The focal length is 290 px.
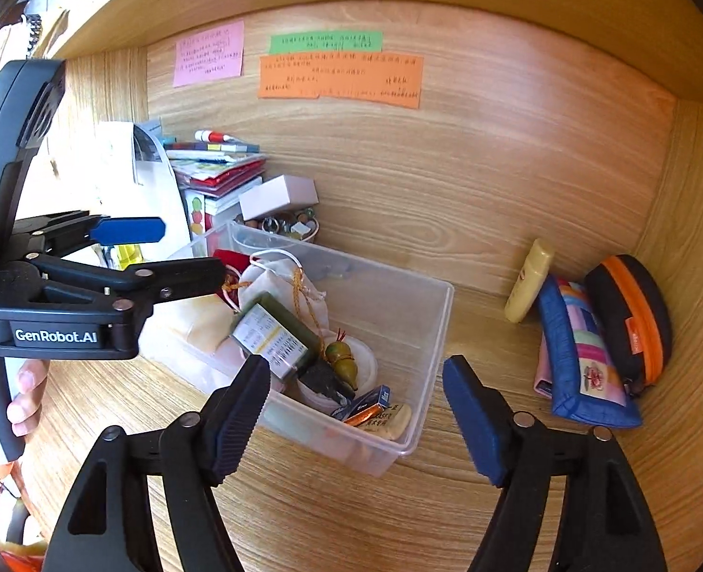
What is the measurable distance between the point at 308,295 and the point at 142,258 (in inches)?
12.93

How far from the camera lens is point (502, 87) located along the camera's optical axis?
0.227 meters

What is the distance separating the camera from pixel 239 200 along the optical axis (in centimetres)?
33.0

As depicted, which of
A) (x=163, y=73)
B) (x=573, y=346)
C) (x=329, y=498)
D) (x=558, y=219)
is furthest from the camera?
(x=163, y=73)

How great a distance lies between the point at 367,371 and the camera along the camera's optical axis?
0.220 metres

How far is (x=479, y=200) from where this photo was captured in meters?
0.308

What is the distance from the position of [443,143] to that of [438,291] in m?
0.168

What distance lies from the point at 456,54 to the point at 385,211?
0.212 metres

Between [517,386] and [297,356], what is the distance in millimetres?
218

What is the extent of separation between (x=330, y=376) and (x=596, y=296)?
0.936 feet

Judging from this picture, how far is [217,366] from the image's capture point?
165 millimetres

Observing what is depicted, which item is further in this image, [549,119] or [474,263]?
[474,263]

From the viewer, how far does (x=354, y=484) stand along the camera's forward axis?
0.577 ft

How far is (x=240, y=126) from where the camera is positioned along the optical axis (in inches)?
13.79

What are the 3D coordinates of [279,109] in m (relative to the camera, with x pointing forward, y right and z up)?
(0.323, -0.094, 0.226)

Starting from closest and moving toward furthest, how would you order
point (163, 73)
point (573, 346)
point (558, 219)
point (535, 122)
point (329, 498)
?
point (329, 498) → point (573, 346) → point (535, 122) → point (558, 219) → point (163, 73)

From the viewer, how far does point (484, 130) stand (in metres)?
0.262

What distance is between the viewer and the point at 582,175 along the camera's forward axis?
9.41 inches

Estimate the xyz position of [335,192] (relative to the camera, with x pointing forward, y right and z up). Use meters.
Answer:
(0.364, -0.021, 0.120)

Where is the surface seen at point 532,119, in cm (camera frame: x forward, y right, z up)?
(23.3, 19.3, 17.7)

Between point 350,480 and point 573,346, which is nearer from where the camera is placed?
point 350,480

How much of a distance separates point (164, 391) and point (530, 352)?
0.379 meters
